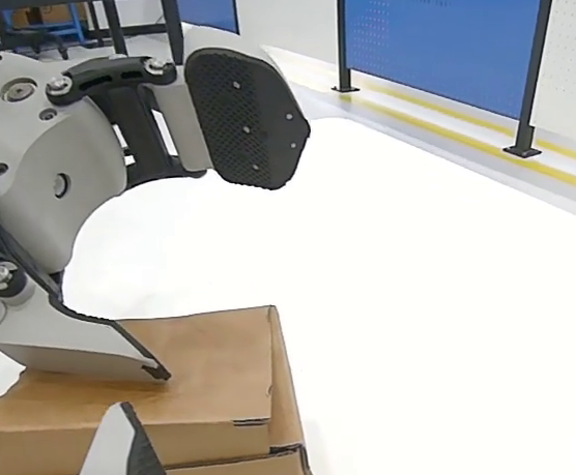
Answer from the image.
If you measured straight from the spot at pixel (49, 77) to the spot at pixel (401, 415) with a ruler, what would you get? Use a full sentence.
distance from the spot at pixel (49, 77) to the spot at pixel (401, 415) is roughly 203 millimetres

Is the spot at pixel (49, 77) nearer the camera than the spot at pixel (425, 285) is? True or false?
true

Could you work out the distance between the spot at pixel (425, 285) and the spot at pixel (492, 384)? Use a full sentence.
As the crow flies, the spot at pixel (425, 285) to the spot at pixel (492, 384) is 107 millimetres.

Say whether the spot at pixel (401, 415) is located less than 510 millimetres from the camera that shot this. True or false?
true

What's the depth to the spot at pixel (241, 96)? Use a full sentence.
The distance from the camera to the spot at pixel (241, 96) comes out to 205 millimetres.

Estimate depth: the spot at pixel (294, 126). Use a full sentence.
The photo places the spot at pixel (294, 126) at a depth of 210 millimetres.

